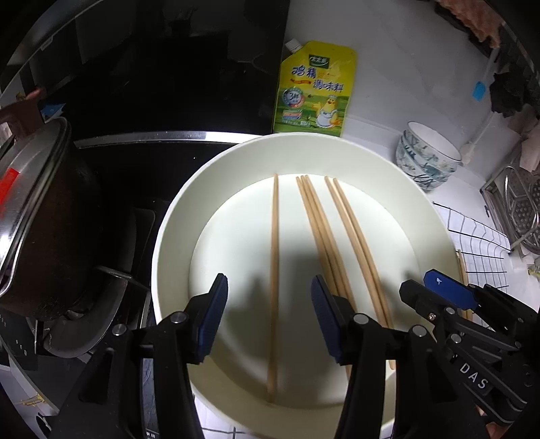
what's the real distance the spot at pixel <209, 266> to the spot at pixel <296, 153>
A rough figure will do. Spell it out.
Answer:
One hundred fifty-four millimetres
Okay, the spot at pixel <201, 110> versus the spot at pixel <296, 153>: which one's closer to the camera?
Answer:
The spot at pixel <296, 153>
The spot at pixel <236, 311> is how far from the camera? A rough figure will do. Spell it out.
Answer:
One hundred sixty-eight millimetres
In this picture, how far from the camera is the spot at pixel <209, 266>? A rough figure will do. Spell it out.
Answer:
One hundred eighty-five millimetres
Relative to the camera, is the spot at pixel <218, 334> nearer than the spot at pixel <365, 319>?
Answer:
No
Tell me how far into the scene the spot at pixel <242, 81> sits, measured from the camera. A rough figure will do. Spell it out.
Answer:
Two hundred twenty-nine millimetres
